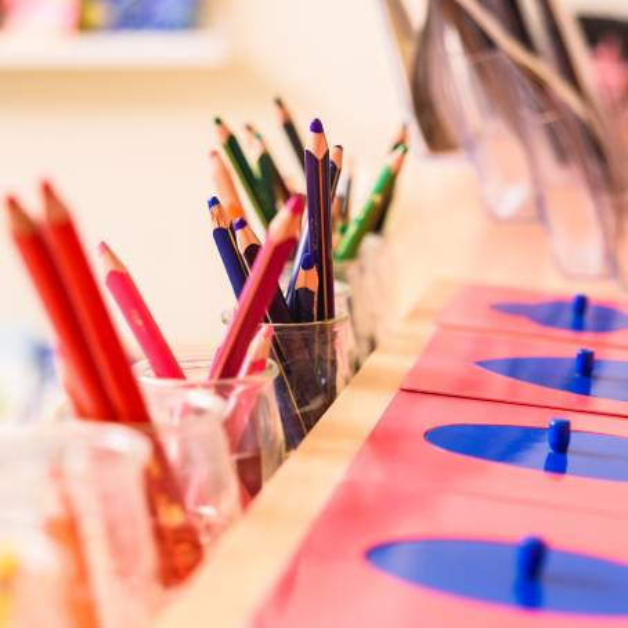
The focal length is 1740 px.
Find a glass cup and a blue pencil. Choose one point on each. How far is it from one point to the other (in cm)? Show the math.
Glass cup: at (573, 192), depth ≈ 145.4 cm
Blue pencil: at (320, 216), depth ≈ 81.4 cm
Gap across the image ≈ 22.1 cm
Depth gap = 145.4 − 81.4 = 64.0 cm
Total distance = √(gap across the image² + depth gap²) = √(22.1² + 64.0²) = 67.7 cm
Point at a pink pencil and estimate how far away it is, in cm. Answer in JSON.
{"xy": [259, 289], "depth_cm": 71.8}
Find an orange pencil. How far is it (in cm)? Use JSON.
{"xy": [58, 316], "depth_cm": 64.6}
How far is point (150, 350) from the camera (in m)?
0.753
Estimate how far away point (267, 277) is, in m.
0.714
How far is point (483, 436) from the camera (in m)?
0.820
